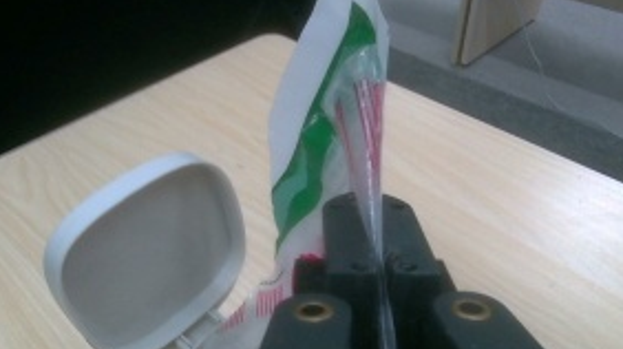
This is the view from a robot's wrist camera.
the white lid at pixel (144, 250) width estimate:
7.3 cm.
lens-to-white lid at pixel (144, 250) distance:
17.8 cm.
